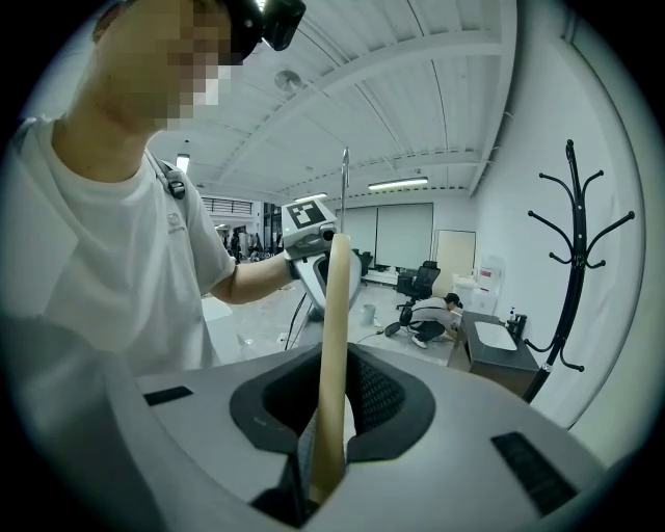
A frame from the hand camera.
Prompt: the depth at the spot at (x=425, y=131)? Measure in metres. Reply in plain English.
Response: I'd say 1.59 m.

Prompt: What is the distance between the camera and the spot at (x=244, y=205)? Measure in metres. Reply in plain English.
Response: Approximately 5.54 m.

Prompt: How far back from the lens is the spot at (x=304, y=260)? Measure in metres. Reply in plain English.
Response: Estimated at 0.24 m.

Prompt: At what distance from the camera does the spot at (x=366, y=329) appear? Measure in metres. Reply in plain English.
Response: 2.41 m, roughly.

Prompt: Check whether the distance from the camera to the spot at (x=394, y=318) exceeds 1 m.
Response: Yes.

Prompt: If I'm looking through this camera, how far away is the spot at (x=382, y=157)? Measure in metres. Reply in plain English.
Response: The depth is 2.46 m.

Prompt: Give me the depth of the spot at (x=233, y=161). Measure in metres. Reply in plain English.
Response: 2.31 m from the camera.

